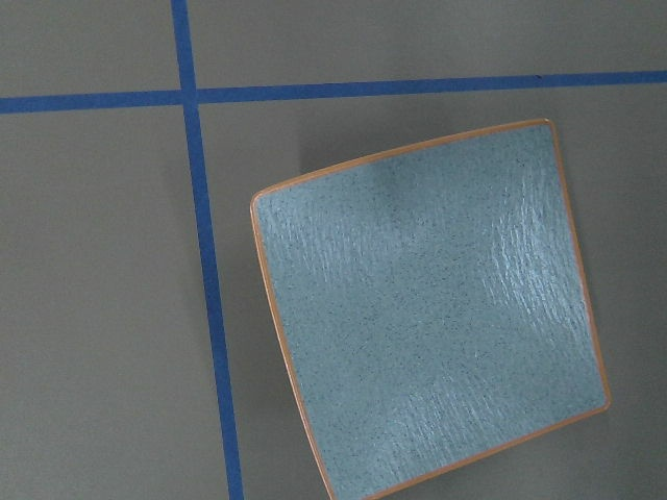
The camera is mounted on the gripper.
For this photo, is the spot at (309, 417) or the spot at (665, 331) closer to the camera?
the spot at (309, 417)
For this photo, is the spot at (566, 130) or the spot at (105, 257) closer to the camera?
the spot at (105, 257)
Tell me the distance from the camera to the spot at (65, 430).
0.329 m
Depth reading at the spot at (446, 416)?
0.333 m
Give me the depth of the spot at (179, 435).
0.344 m
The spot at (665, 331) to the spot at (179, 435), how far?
0.415 m
